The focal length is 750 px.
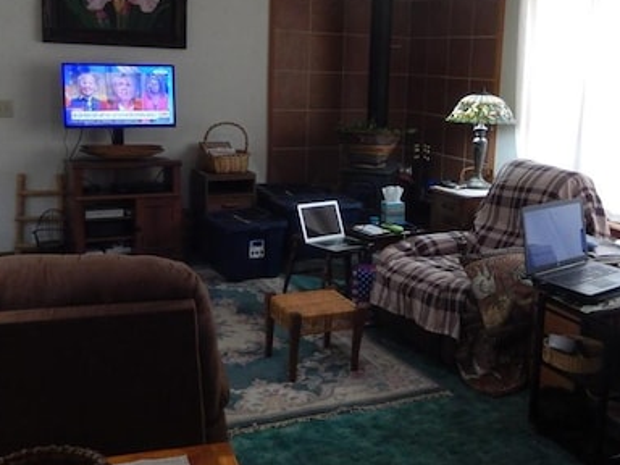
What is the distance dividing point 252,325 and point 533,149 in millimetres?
2034

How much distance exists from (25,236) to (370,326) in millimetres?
2510

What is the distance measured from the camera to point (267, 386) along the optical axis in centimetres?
329

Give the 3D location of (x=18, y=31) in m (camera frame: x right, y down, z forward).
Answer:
(-1.84, -1.28, 4.87)

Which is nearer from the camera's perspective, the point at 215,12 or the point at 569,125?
the point at 569,125

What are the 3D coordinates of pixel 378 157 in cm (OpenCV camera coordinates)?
(48, -52, 515)

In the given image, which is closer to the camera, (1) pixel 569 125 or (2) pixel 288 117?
(1) pixel 569 125

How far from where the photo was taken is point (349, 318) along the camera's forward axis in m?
3.33

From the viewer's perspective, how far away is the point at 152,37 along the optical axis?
514 cm

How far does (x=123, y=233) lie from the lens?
4.96 metres

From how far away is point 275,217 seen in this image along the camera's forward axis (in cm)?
507

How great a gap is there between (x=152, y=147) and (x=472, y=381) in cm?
268

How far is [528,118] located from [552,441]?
2.36 meters

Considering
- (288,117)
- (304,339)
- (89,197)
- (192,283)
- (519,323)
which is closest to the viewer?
(192,283)

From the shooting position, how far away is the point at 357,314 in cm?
332

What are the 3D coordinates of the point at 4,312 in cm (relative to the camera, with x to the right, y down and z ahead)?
(-71, 18, 182)

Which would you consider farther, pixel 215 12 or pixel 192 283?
pixel 215 12

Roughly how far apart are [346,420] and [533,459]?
2.41 feet

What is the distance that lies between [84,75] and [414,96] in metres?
2.46

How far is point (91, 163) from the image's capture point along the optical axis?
4.80 meters

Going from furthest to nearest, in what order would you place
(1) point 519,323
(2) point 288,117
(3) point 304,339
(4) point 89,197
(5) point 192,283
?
(2) point 288,117 > (4) point 89,197 > (3) point 304,339 > (1) point 519,323 > (5) point 192,283

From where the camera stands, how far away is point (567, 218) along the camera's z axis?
295 centimetres

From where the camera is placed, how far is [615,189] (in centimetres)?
399
